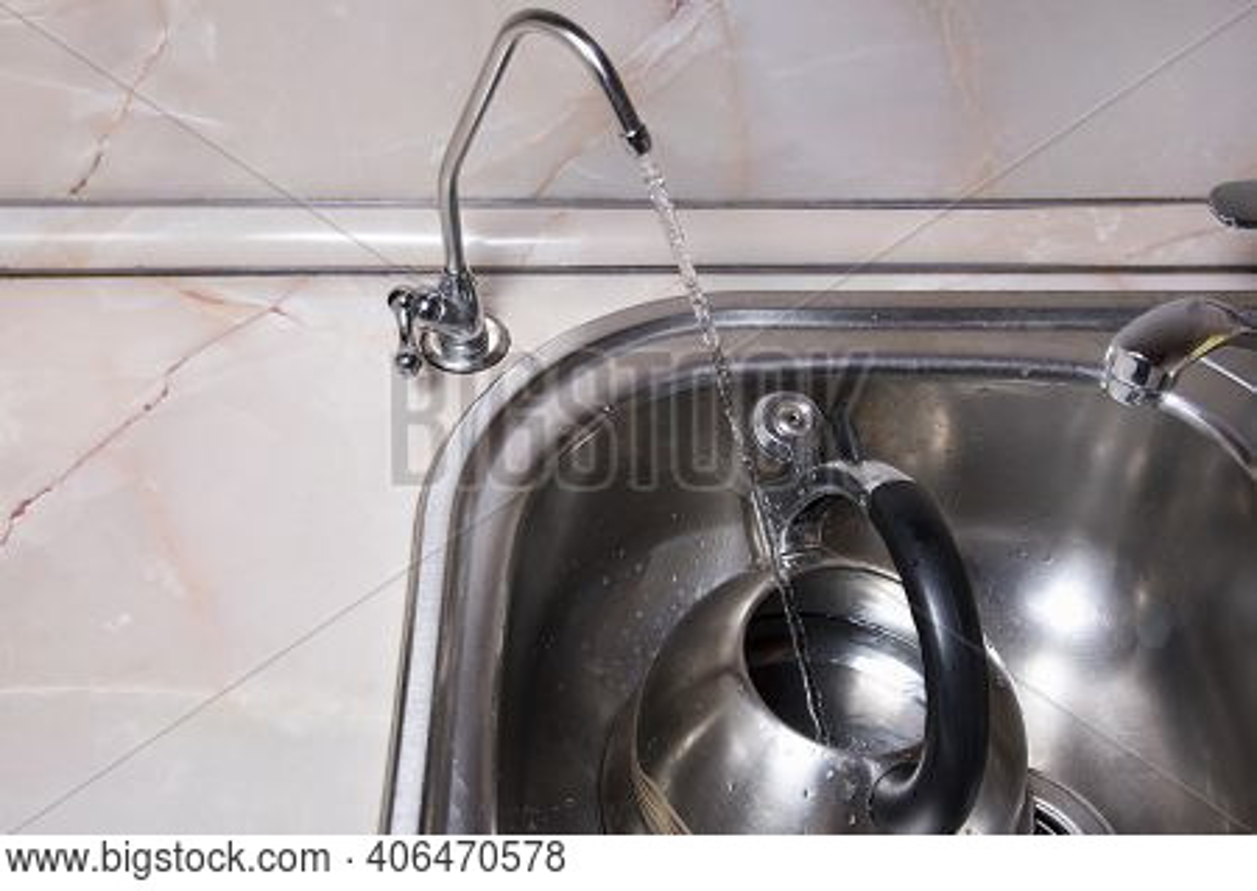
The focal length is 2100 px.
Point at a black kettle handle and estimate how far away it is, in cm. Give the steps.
Position in the image: (942, 666)
Edges: (920, 487), (945, 830)
Size in pixels = √((945 - 920)² + (830 - 487)²) = 344 px
True size ≈ 16.6 cm
Depth = focal length · true size / size in pixels = 2100 · 16.6 / 344 = 101.3 cm
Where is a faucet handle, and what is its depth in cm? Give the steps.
Position in the image: (406, 330)
Edges: (403, 286), (409, 375)
Size in pixels = √((409 - 403)² + (375 - 286)²) = 89 px
True size ≈ 4.8 cm
Depth = focal length · true size / size in pixels = 2100 · 4.8 / 89 = 113.3 cm
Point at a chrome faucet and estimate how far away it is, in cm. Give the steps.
Position in the image: (456, 283)
Edges: (412, 375), (568, 20)
Size in pixels = √((568 - 412)² + (375 - 20)²) = 388 px
True size ≈ 21.1 cm
Depth = focal length · true size / size in pixels = 2100 · 21.1 / 388 = 114.2 cm
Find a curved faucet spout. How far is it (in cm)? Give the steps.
Position in the image: (490, 87)
Edges: (442, 233), (590, 37)
Size in pixels = √((590 - 442)² + (233 - 37)²) = 246 px
True size ≈ 11.9 cm
Depth = focal length · true size / size in pixels = 2100 · 11.9 / 246 = 101.6 cm
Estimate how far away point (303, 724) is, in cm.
103.2
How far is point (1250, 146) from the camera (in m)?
1.256
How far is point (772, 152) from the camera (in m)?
1.241
